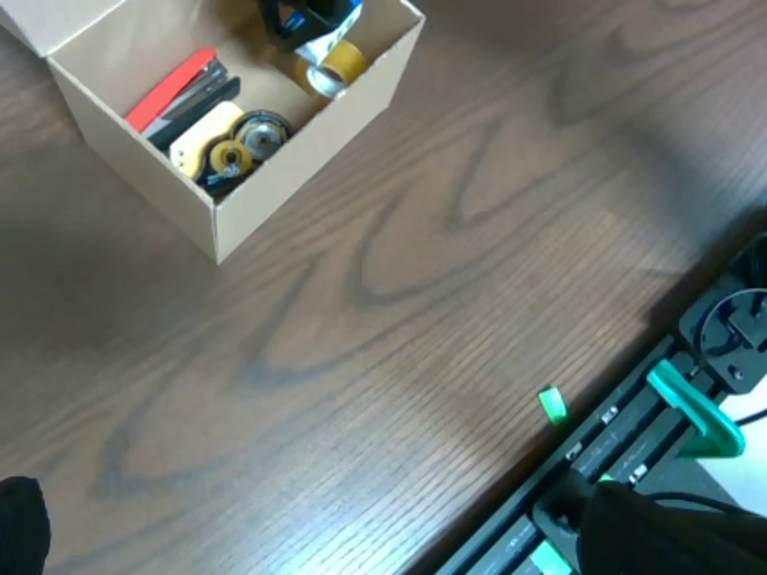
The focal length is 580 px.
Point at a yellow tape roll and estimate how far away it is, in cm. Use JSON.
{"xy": [327, 79], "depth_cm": 42.8}
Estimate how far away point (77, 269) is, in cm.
40.1
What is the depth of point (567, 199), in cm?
46.2
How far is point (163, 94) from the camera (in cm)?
43.1
